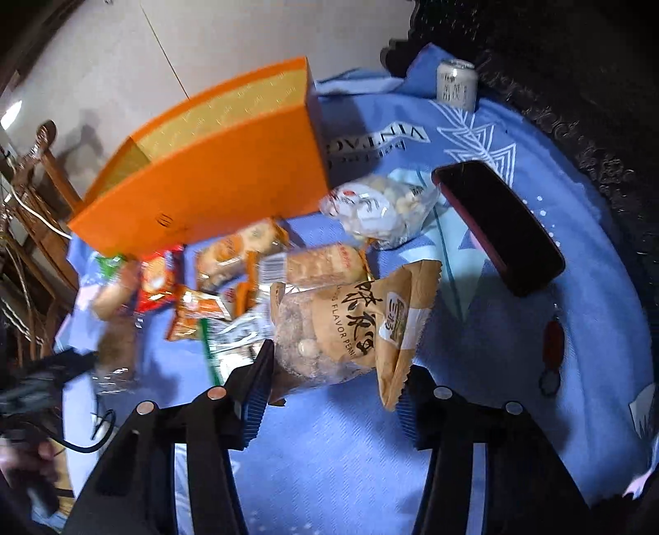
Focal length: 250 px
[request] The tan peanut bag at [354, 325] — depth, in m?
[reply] Around 0.105 metres
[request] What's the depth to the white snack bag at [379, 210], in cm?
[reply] Around 17.6 centimetres
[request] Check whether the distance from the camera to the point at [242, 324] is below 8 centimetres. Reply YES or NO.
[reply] NO
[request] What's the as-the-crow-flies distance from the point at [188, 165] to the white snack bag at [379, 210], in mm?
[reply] Around 162 millimetres
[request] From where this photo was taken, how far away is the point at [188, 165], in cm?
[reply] Around 17.3 centimetres
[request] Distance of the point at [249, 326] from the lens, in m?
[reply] Around 0.175 metres
